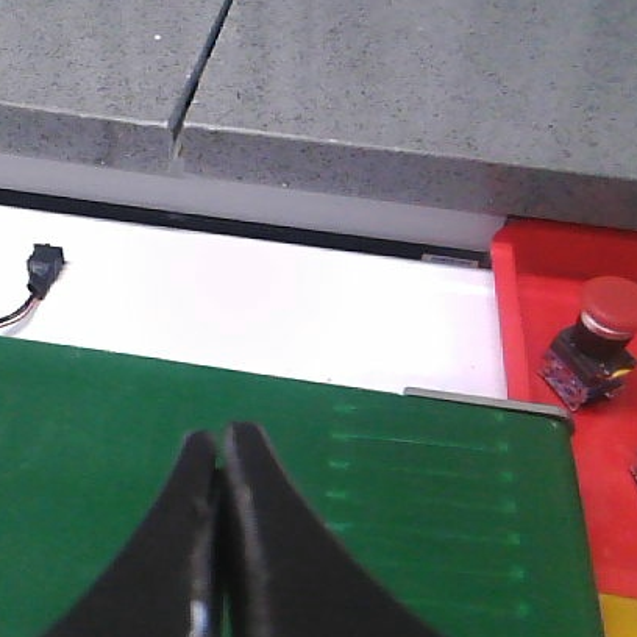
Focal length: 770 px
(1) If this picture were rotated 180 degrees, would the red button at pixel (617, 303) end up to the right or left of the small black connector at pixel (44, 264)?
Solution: left
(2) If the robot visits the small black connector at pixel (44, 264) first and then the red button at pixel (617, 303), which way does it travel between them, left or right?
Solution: right
